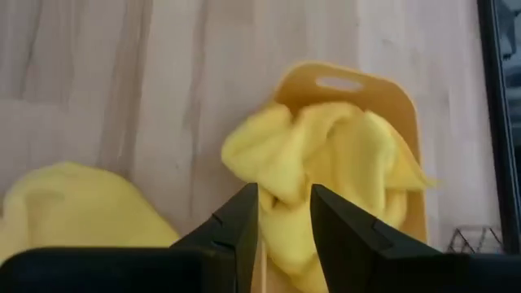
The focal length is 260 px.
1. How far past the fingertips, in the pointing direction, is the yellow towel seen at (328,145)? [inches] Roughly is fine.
Around 3 inches to go.
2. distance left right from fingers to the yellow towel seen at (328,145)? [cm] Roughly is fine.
That's 4 centimeters right.
